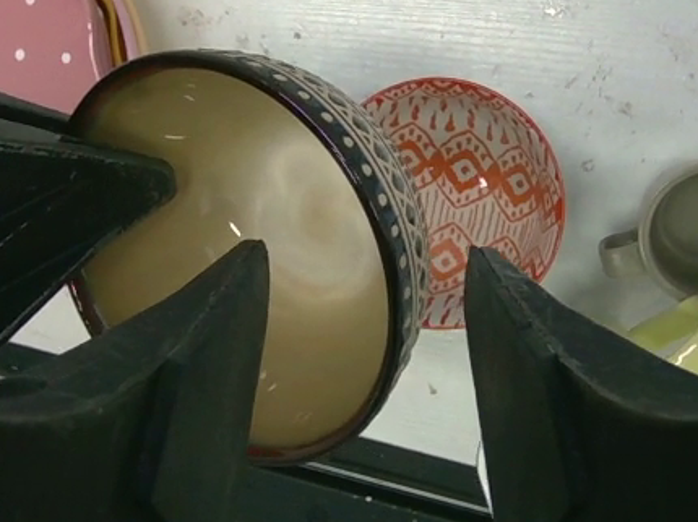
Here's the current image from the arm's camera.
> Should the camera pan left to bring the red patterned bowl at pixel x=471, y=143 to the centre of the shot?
no
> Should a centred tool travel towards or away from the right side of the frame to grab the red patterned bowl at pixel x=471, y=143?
towards
